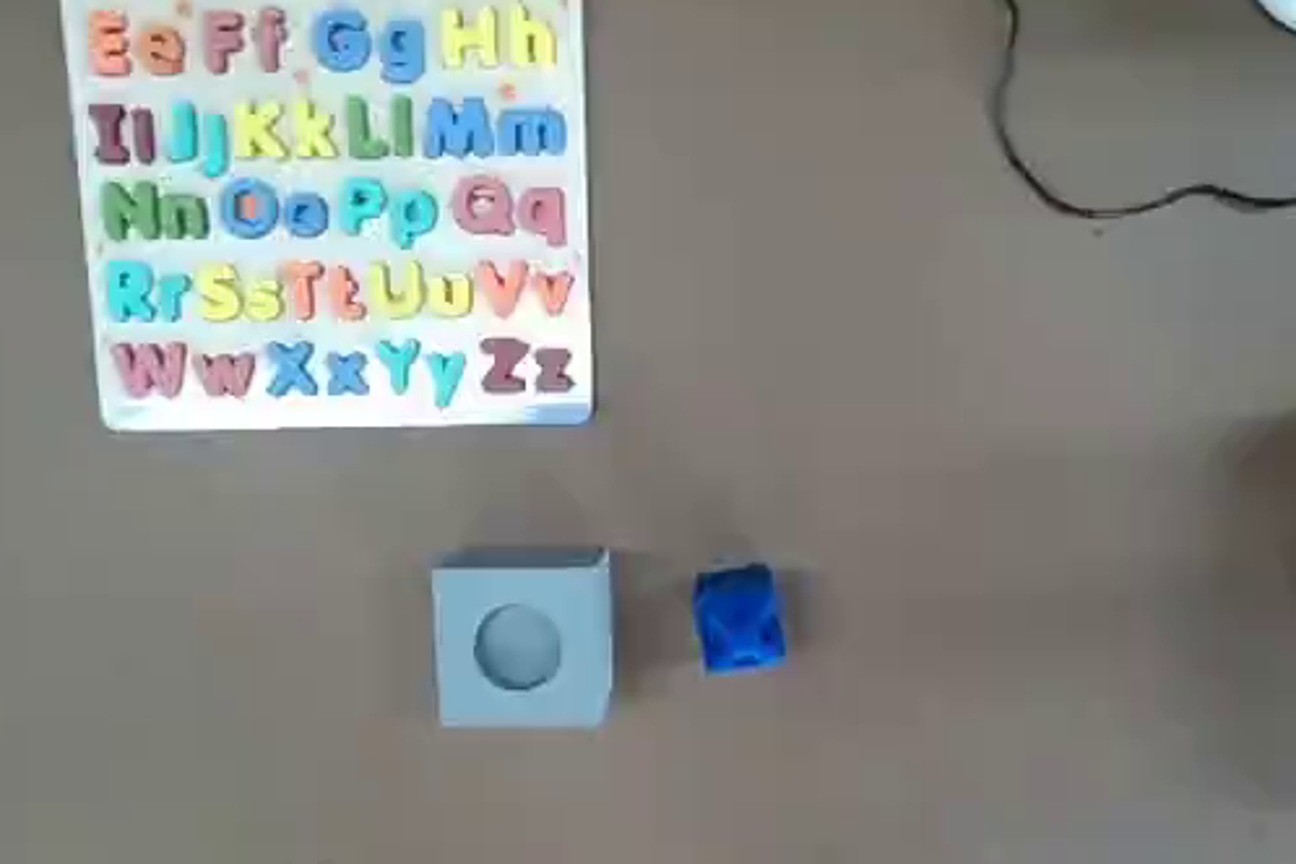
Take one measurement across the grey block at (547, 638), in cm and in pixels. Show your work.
Actual size ≈ 9.8 cm
Edge pixels: (435, 638), (612, 638)
Apparent size = 612 − 435 = 177 px
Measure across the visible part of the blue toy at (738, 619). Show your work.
Actual size ≈ 4.6 cm
Edge pixels: (698, 625), (781, 613)
Apparent size = √((781 − 698)² + (625 − 613)²) = 84 px
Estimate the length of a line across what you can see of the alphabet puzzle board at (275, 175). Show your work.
Actual size ≈ 29.7 cm
Edge pixels: (80, 179), (582, 171)
Apparent size = √((582 − 80)² + (179 − 171)²) = 502 px
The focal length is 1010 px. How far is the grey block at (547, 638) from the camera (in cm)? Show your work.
Depth = focal length × actual size ÷ apparent size = 1010 × 9.8 ÷ 177 = 55.9 cm
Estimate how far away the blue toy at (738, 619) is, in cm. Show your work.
Depth = focal length × actual size ÷ apparent size = 1010 × 4.6 ÷ 84 = 55.3 cm
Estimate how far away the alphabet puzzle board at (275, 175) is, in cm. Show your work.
Depth = focal length × actual size ÷ apparent size = 1010 × 29.7 ÷ 502 = 59.8 cm
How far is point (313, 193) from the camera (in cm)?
58.9
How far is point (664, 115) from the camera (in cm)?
58.2
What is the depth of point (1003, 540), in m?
0.623
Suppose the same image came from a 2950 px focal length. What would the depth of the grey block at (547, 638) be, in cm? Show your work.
Depth = focal length × actual size ÷ apparent size = 2950 × 9.8 ÷ 177 = 163.3 cm
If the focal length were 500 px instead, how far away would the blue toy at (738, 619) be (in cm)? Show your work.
Depth = focal length × actual size ÷ apparent size = 500 × 4.6 ÷ 84 = 27.4 cm
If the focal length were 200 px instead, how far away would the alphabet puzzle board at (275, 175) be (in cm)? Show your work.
Depth = focal length × actual size ÷ apparent size = 200 × 29.7 ÷ 502 = 11.8 cm
